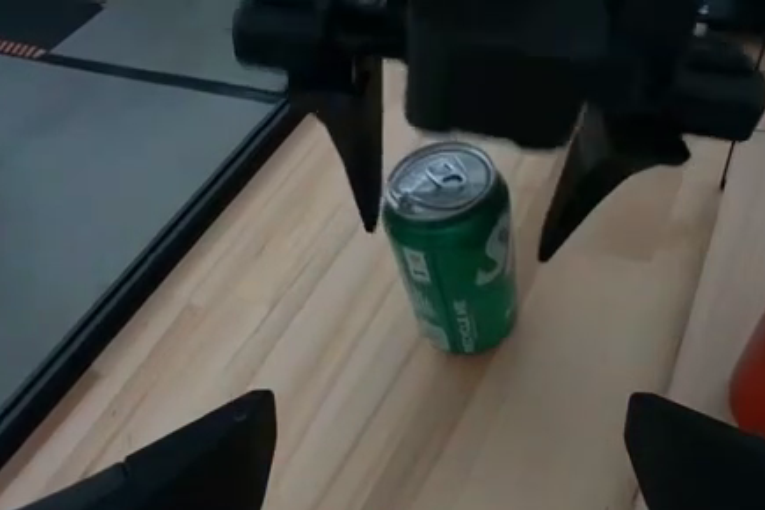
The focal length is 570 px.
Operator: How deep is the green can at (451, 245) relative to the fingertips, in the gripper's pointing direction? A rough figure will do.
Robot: Around 0.17 meters.
